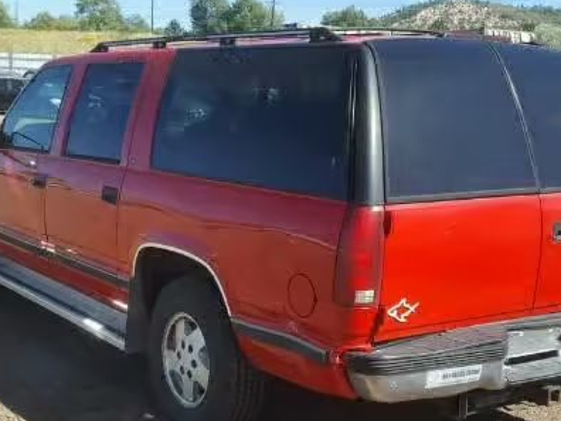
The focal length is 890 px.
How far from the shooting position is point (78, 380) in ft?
17.5

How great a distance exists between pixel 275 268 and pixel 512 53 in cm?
156

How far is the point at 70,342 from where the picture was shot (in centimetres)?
612

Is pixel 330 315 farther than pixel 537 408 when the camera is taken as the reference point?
No

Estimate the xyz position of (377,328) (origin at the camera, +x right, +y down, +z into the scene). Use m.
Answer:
(0.38, 0.47, 3.50)

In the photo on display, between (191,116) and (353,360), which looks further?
(191,116)

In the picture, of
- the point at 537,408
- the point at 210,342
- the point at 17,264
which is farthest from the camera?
the point at 17,264

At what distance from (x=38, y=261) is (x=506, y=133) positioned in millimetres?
3337

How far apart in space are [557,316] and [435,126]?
1.09 m

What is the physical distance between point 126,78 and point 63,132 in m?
0.74

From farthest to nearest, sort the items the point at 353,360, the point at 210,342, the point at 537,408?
the point at 537,408 → the point at 210,342 → the point at 353,360

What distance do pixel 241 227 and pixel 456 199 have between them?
944 mm

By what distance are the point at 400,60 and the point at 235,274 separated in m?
1.18

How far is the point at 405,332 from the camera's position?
3.59m

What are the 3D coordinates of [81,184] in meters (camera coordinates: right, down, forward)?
(-1.17, -0.15, 5.22)

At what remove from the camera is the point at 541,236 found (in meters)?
3.91

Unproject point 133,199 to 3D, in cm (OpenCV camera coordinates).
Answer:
(-77, -6, 468)

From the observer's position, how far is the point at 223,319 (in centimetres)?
416

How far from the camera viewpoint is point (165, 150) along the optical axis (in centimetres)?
461

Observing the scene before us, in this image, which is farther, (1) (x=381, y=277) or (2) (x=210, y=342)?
(2) (x=210, y=342)

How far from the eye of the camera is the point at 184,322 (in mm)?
4479

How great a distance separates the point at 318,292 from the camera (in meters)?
3.52

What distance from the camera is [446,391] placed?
3.58 metres
